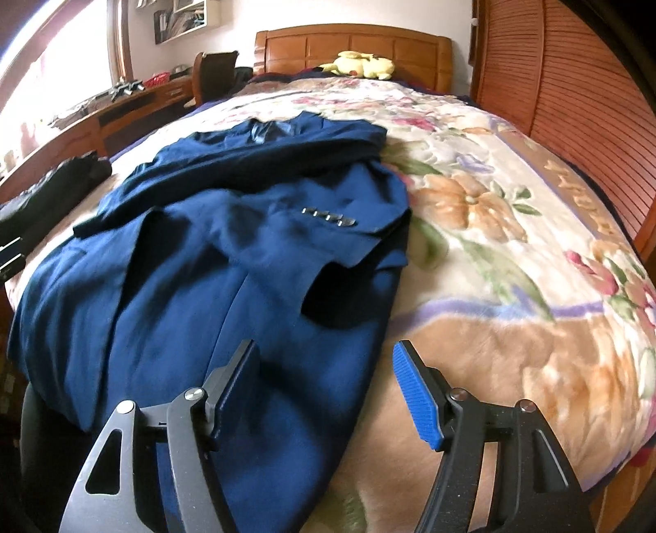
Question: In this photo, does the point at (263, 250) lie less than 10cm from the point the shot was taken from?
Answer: no

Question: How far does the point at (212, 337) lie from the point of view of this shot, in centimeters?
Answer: approx. 13.6cm

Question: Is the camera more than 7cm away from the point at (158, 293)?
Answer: yes

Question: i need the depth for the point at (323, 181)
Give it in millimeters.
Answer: approx. 273mm

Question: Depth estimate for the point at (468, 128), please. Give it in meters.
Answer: approx. 0.532m

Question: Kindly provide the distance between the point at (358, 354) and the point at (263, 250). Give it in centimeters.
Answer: approx. 9.0cm

